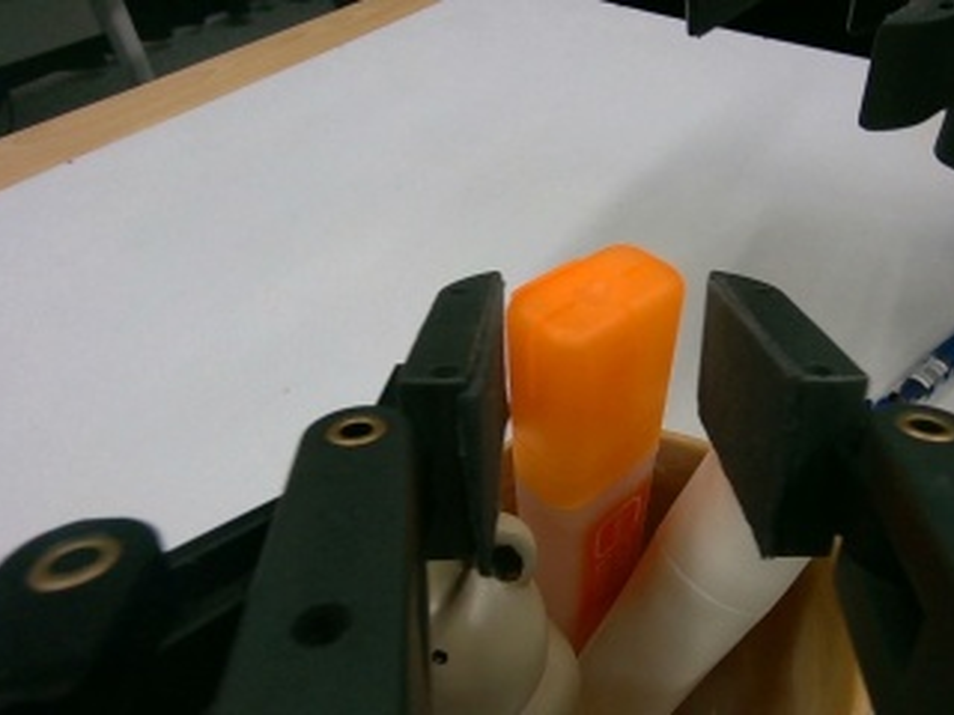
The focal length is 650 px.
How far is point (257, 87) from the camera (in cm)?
40.4
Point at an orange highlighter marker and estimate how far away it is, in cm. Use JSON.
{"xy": [594, 314], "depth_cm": 7.9}
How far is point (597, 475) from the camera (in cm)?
9.5
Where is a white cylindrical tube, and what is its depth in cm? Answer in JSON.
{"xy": [702, 588], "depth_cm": 10.8}
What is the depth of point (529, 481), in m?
0.102
